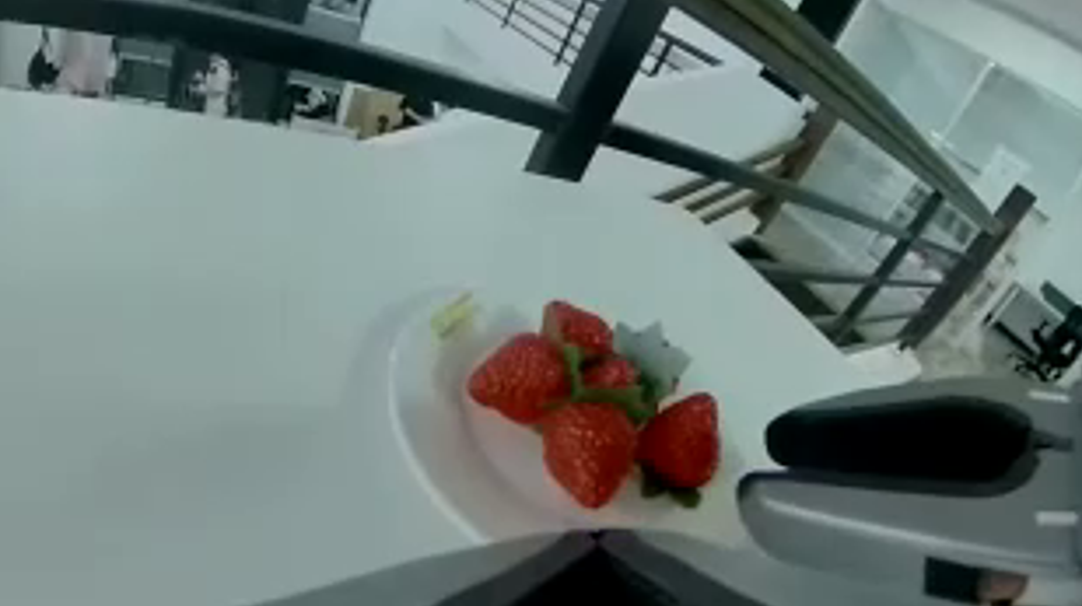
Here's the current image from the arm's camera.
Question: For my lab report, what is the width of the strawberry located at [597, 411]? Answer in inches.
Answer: Probably around 1.2 inches.

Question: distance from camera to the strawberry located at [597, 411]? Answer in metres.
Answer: 0.180 metres from the camera.

